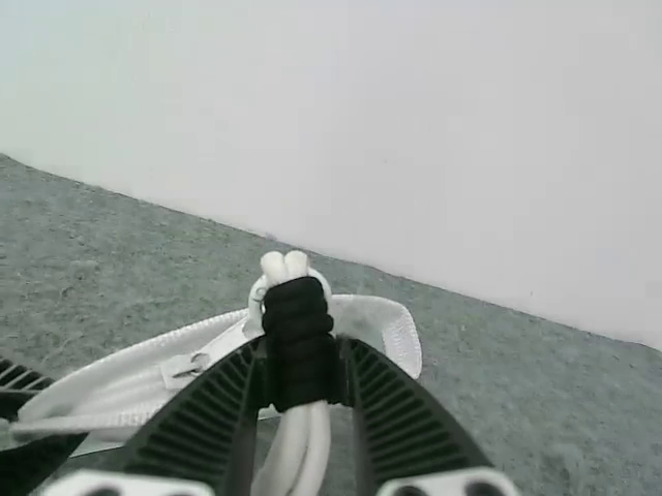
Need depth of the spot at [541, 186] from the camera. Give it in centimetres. 49.1 centimetres from the camera.
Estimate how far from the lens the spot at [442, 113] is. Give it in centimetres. Somewhere near 46.0 centimetres.
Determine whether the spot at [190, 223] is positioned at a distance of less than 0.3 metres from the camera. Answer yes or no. No
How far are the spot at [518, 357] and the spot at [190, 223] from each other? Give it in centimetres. Looks like 38.7 centimetres.
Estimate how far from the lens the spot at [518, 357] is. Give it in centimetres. Close to 50.1 centimetres.
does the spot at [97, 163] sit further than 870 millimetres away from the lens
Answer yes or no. No
